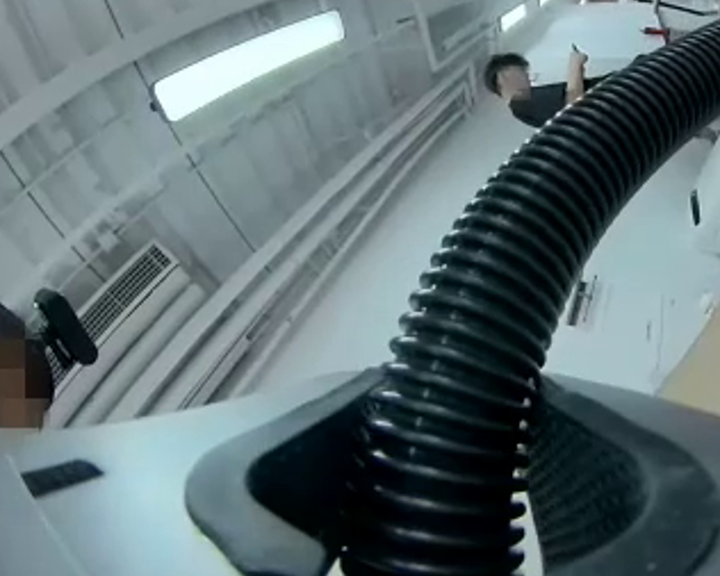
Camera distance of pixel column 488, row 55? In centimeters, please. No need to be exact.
339 centimeters
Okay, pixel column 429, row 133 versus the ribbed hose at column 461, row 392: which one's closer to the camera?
the ribbed hose at column 461, row 392
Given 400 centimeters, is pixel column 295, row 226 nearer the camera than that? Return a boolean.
true
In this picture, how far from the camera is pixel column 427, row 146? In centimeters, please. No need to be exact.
271 centimeters
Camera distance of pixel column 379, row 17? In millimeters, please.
2317 millimeters
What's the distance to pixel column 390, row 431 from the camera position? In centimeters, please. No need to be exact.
9 centimeters
